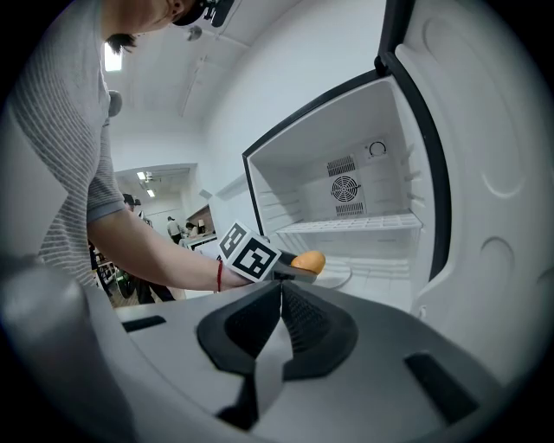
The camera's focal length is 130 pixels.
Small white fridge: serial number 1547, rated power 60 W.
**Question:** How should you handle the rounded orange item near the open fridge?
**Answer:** Grip it gently and evenly so that you don't bruise or drop it.

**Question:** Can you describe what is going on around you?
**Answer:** A person in a grey striped top is reaching toward a small white fridge with its door open, beside a device carrying black-and-white square markers. A rounded orange item is in front of the fridge opening, and your dark gripper is in the foreground. Behind the person is a bright white room with ceiling lights and other people in the distance.

**Question:** Which one is more in the foreground, point column 205, row 218 or the fruit seen at column 308, row 262?
**Answer:** the fruit seen at column 308, row 262

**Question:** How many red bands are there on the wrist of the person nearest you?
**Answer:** There is one red band on the wrist.

**Question:** How far is point column 336, row 208 from me, looking through this camera?
**Answer:** approximately 0.424 meters

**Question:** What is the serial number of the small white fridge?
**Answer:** Serial number 1547.

